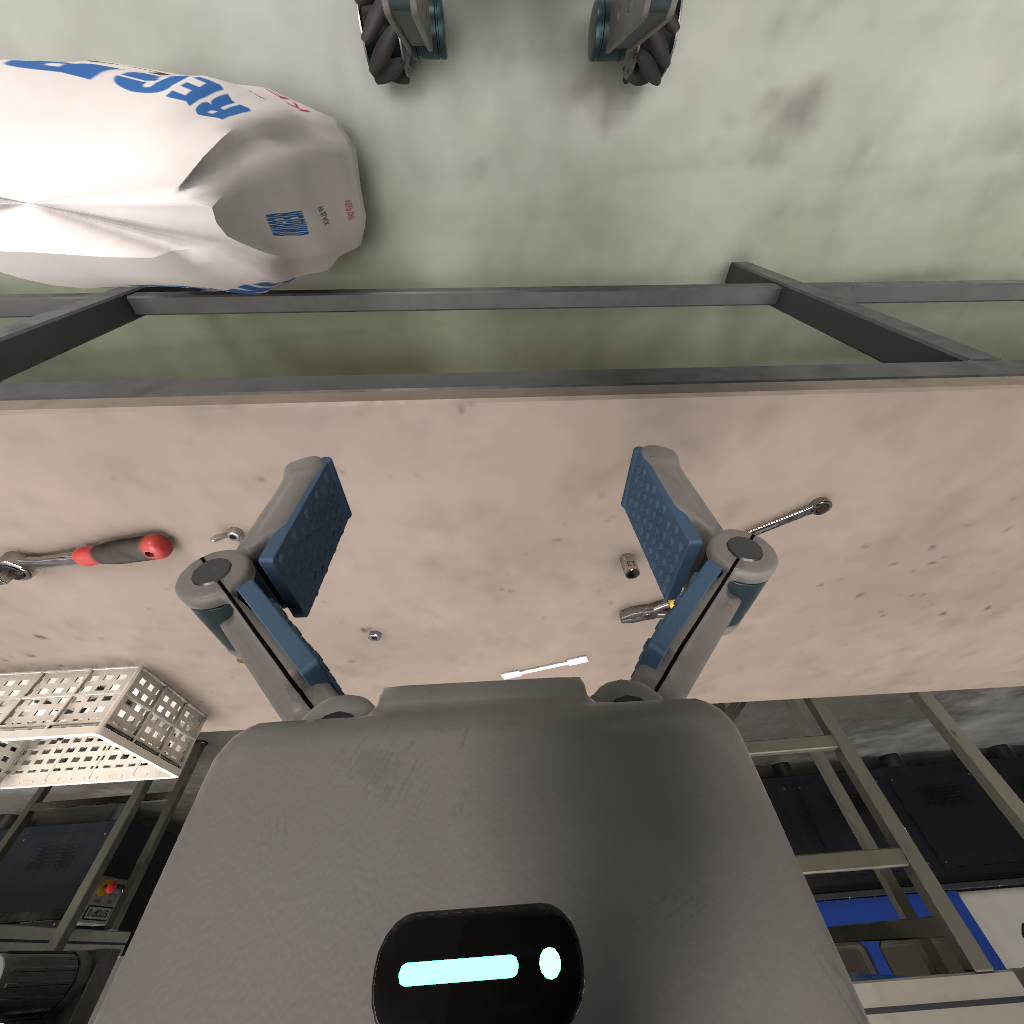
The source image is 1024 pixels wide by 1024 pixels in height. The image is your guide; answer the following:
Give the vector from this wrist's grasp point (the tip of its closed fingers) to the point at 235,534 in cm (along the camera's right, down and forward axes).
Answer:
(-29.7, 3.6, 30.2)

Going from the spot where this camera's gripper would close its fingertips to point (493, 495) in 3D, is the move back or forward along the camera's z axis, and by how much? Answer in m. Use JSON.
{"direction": "forward", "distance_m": 0.295}

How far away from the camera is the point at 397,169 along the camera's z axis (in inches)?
28.17

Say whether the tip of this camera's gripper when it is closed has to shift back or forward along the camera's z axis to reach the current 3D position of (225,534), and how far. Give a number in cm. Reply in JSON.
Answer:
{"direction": "forward", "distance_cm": 30.2}

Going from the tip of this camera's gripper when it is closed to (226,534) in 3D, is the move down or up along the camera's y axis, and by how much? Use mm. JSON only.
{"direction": "down", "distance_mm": 36}

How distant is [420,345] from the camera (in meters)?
0.920

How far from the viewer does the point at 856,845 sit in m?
2.815

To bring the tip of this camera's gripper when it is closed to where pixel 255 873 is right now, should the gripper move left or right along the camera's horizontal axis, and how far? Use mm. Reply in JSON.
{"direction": "left", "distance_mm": 18}

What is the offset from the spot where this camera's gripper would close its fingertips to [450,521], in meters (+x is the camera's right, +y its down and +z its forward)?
(-0.062, 0.022, 0.317)

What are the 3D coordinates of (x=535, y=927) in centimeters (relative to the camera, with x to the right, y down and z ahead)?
(0.2, 4.0, 3.8)

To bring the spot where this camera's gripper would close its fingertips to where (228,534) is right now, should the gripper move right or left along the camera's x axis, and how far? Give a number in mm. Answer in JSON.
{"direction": "left", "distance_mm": 304}

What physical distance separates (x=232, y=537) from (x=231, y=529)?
10mm

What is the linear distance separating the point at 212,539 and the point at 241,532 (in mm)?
27

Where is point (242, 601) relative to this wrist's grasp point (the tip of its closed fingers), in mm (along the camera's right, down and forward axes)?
(-52, 31, -46)

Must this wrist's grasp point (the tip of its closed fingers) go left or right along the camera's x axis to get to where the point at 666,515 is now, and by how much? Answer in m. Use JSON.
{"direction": "right", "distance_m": 0.051}

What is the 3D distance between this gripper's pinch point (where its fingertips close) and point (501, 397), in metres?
0.243

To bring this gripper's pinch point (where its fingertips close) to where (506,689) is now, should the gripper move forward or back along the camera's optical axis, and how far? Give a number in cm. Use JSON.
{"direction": "back", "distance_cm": 7.5}

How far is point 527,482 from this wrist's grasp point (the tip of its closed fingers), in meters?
0.288

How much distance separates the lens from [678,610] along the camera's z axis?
8.2 centimetres
